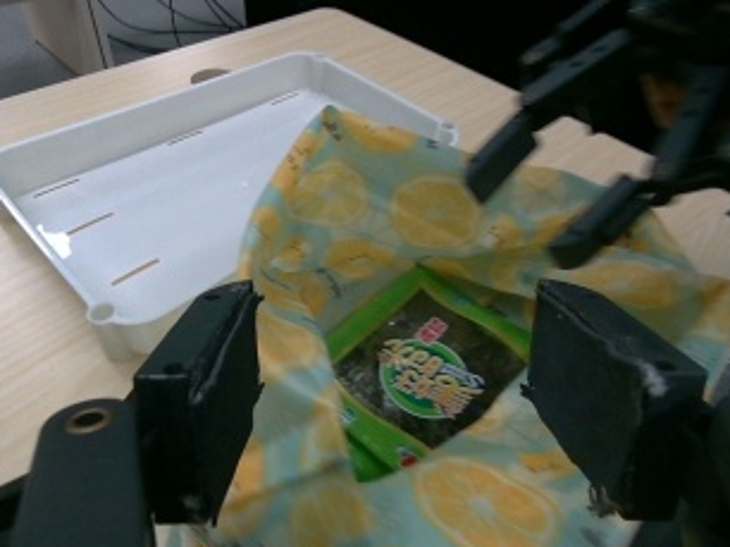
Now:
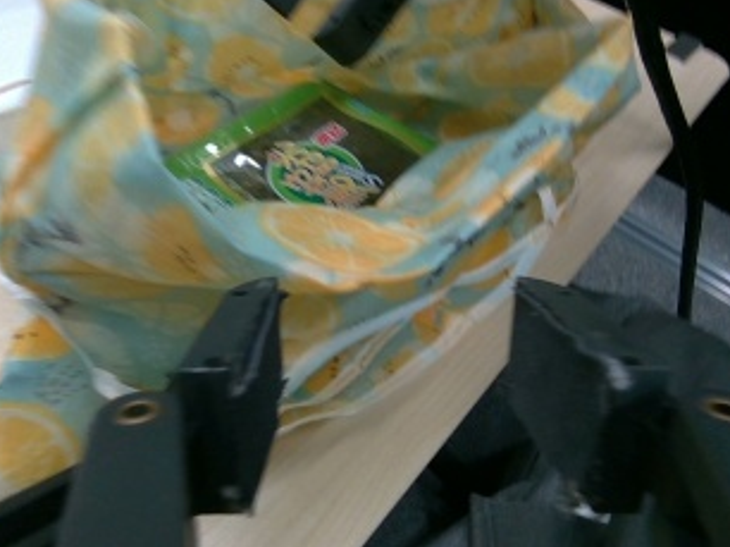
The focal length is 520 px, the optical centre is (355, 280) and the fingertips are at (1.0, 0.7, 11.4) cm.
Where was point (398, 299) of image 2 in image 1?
out of view
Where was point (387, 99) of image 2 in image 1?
[483, 290]
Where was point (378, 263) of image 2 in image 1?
out of view
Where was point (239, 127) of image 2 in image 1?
[353, 326]
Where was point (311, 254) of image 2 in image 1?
[467, 542]
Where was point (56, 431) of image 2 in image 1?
out of view
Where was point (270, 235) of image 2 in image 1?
[430, 521]
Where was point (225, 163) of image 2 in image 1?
[348, 373]
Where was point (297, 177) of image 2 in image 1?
[406, 379]
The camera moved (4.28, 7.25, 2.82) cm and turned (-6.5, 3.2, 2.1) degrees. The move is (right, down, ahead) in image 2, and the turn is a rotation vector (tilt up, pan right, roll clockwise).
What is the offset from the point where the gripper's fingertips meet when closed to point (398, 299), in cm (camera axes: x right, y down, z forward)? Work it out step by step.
Same point in image 1: out of view, so can't triangulate
Depth ≈ 15.6 cm
Right of the camera = (x - centre x) * depth / focal length = (398 - 355) * 15.6 / 520 = 1.3 cm
Down from the camera = (y - centre y) * depth / focal length = (299 - 280) * 15.6 / 520 = 0.6 cm
From the fingertips = (right, down, depth) - fingertips = (1.3, 0.6, 15.6) - (1.0, 0.7, 11.4) = (0.3, -0.1, 4.2) cm
Would the fingertips close on that exact spot? no
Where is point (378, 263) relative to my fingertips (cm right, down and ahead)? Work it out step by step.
Same point in image 1: out of view, so can't triangulate
Depth ≈ 15.1 cm
Right of the camera = (x - centre x) * depth / focal length = (378 - 355) * 15.1 / 520 = 0.7 cm
Down from the camera = (y - centre y) * depth / focal length = (263 - 280) * 15.1 / 520 = -0.5 cm
From the fingertips = (right, down, depth) - fingertips = (0.7, -0.5, 15.1) - (1.0, 0.7, 11.4) = (-0.3, -1.2, 3.7) cm
Would the fingertips close on that exact spot? no
